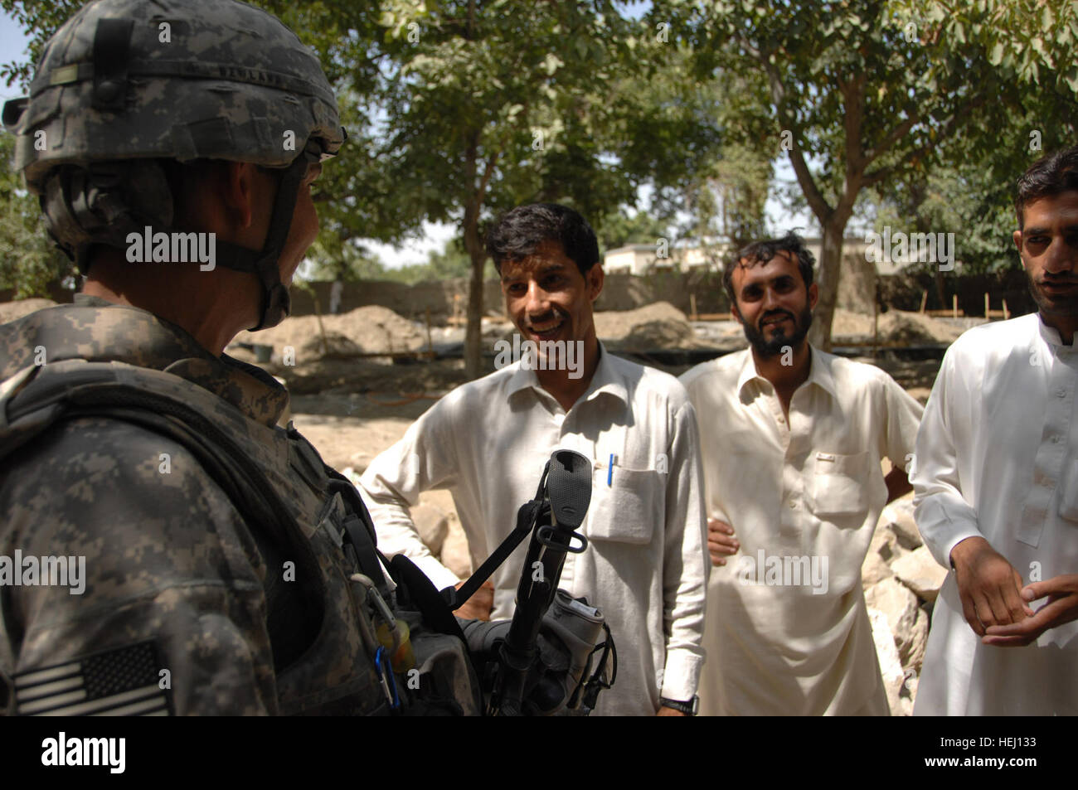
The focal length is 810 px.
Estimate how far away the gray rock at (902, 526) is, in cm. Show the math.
Edges: (894, 502), (916, 548)
Real size ≈ 32.2 cm
Apparent size = √((916 − 894)² + (548 − 502)²) = 51 px
Distance = focal length × real size / apparent size = 810 × 32.2 / 51 = 511.4 cm
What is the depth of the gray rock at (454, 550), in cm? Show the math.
Edges: (449, 519), (463, 578)
Real size ≈ 39.8 cm
Apparent size = √((463 − 449)² + (578 − 519)²) = 61 px
Distance = focal length × real size / apparent size = 810 × 39.8 / 61 = 528.5 cm
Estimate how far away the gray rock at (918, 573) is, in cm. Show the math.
Edges: (898, 557), (935, 599)
Real size ≈ 30.5 cm
Apparent size = √((935 − 898)² + (599 − 557)²) = 56 px
Distance = focal length × real size / apparent size = 810 × 30.5 / 56 = 441.2 cm
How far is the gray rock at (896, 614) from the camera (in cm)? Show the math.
Edges: (866, 590), (911, 640)
Real size ≈ 35.7 cm
Apparent size = √((911 − 866)² + (640 − 590)²) = 67 px
Distance = focal length × real size / apparent size = 810 × 35.7 / 67 = 431.6 cm
